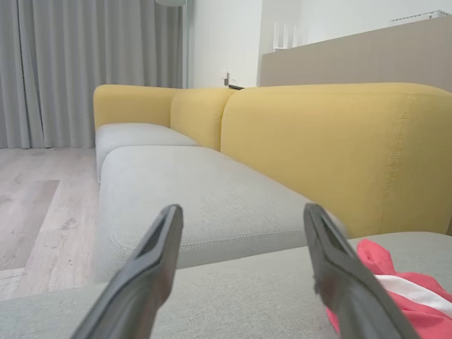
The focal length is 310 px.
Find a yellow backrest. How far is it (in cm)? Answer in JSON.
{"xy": [360, 145], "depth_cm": 81.1}
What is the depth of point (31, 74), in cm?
295.8
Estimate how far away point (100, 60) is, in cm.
317.3
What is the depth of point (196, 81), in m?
3.055
